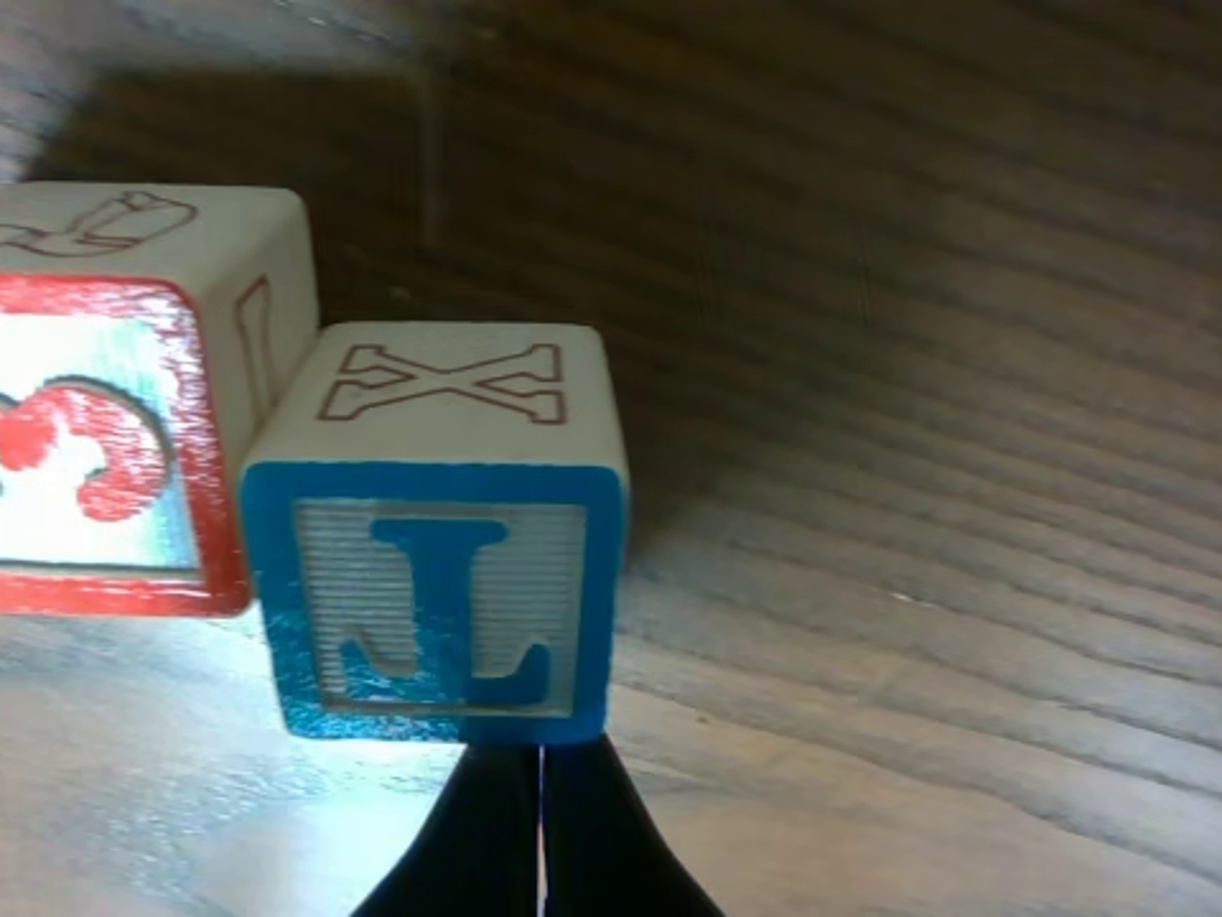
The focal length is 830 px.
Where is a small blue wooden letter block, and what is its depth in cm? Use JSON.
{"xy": [434, 475], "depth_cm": 6.1}
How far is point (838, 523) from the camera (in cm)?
10.0
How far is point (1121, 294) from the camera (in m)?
0.09
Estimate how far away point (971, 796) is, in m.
0.12
